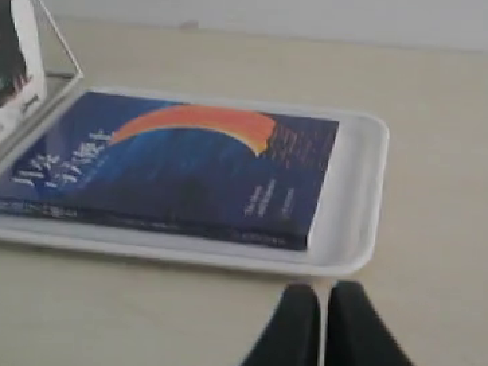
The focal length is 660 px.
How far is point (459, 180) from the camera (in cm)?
47.5
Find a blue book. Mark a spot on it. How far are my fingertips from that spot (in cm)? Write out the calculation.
Where the fingertips would meet: pixel (327, 330), depth ≈ 12.0 cm
Blue book: pixel (148, 164), depth ≈ 46.2 cm
Forward = object depth − fingertip depth = 46.2 − 12.0 = 34.2 cm
Right of the fingertips ≈ -12.6 cm
Down from the fingertips ≈ -2.4 cm
Distance = √(forward² + right² + down²) = √(34.2² + (-12.6)² + (-2.4)²) = 36.5 cm
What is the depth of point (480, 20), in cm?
65.3
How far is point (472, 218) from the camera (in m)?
0.437
